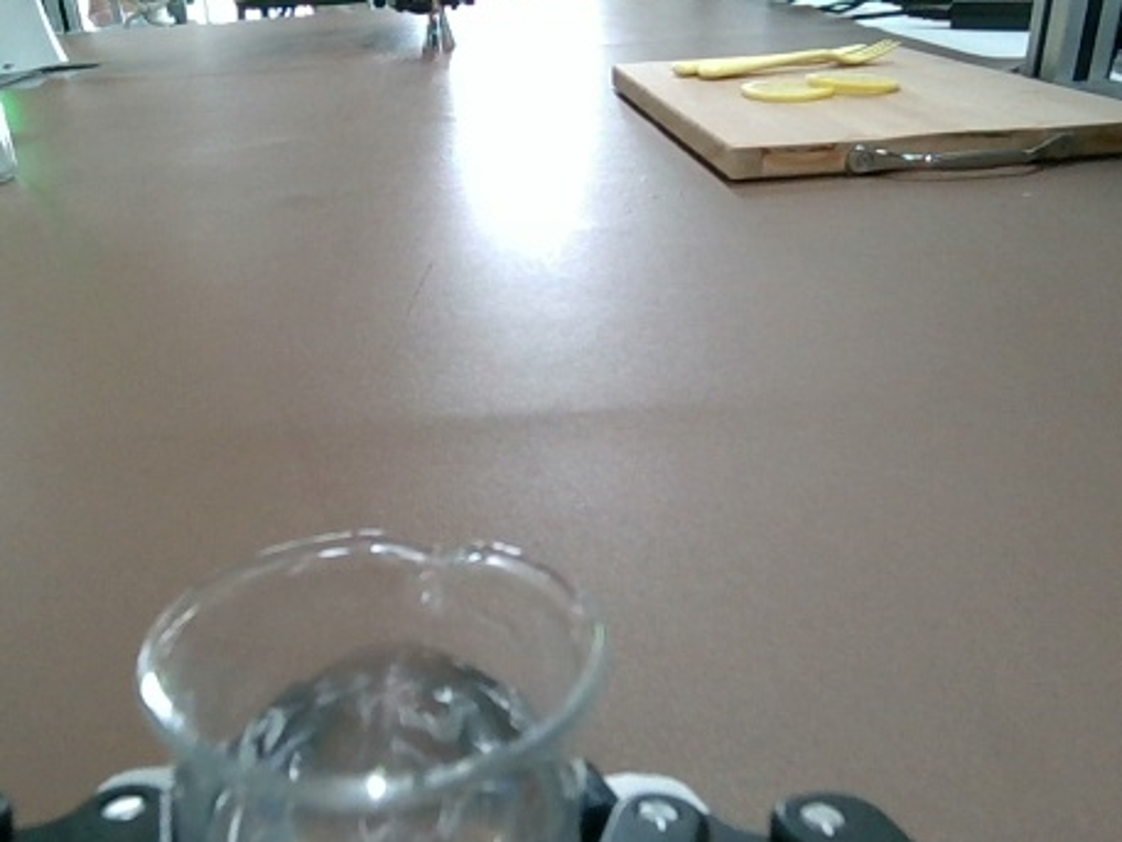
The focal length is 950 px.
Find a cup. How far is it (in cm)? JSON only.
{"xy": [364, 698], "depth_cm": 13.4}
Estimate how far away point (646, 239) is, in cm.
41.9
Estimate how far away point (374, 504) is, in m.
0.239
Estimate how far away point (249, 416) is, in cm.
28.8
